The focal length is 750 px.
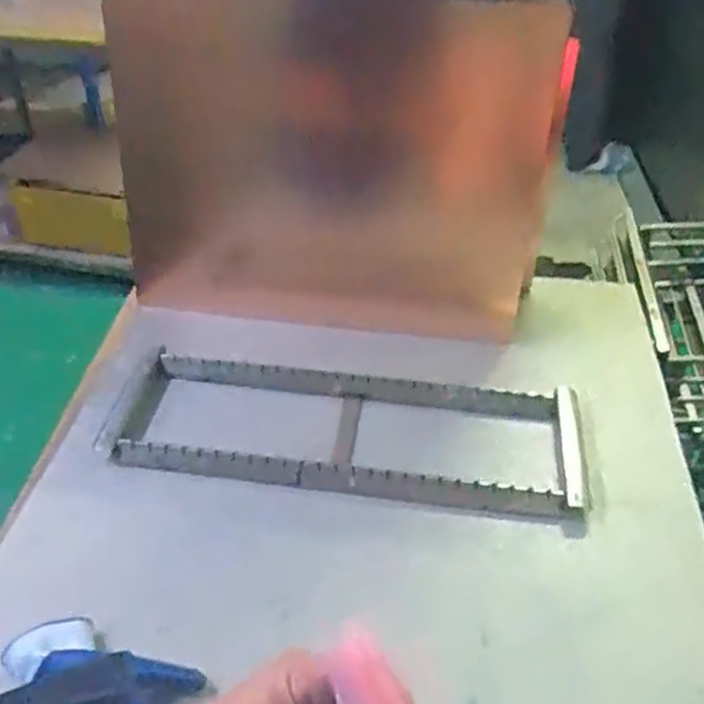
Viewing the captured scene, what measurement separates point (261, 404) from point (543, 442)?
1.082 feet

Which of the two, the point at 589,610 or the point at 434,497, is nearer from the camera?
the point at 589,610

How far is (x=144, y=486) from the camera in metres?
0.792

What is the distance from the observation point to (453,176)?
1302 millimetres

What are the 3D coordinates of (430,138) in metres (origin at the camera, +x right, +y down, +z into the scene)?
(0.130, -0.353, 1.239)

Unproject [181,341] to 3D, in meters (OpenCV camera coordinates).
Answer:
(-0.220, -0.014, 0.963)

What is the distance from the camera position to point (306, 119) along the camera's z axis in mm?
1291

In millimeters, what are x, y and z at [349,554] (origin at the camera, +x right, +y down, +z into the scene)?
(-3, 206, 762)

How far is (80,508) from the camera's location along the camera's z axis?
771 mm

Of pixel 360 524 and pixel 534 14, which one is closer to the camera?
pixel 360 524

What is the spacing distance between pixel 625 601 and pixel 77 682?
0.490m

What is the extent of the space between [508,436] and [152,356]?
0.448 m

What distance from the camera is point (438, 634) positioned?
0.709m

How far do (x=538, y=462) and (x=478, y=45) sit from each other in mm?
599

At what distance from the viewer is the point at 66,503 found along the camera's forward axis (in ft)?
2.531

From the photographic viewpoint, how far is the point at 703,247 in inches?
59.90

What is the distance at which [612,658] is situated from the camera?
0.648 meters

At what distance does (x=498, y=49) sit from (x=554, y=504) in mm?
664

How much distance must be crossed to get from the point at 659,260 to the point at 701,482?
46.8 centimetres

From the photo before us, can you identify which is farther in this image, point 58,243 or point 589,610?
point 58,243

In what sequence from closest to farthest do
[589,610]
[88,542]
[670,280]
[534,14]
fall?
[589,610] → [88,542] → [534,14] → [670,280]

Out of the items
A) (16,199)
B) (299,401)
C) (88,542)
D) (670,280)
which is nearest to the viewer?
(88,542)

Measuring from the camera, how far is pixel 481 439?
2.850ft
